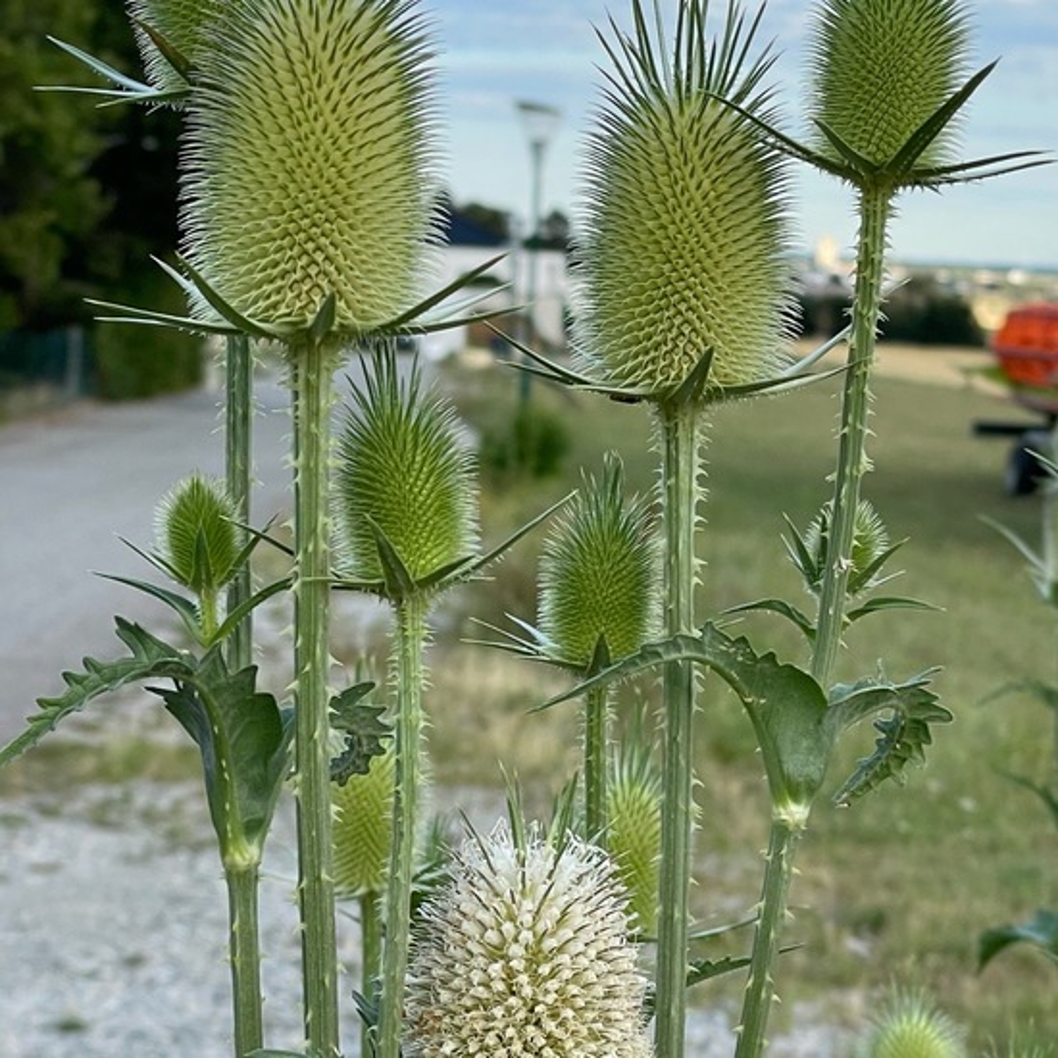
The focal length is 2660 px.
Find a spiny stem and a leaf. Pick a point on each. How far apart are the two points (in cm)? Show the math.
Spiny stem: at (851, 431), depth ≈ 78.2 cm
Leaf: at (233, 747), depth ≈ 81.3 cm
Difference in the image plane ≈ 20.8 cm
Depth difference = 81.3 − 78.2 = 3.1 cm
Distance = √(difference in the image plane² + depth difference²) = √(20.8² + 3.1²) = 21.0 cm
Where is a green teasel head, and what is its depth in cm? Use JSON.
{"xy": [403, 476], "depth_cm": 77.9}
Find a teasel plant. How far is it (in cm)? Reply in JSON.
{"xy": [595, 610], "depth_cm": 81.3}
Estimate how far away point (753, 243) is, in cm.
77.9
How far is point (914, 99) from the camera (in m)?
0.786
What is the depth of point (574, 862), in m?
0.732
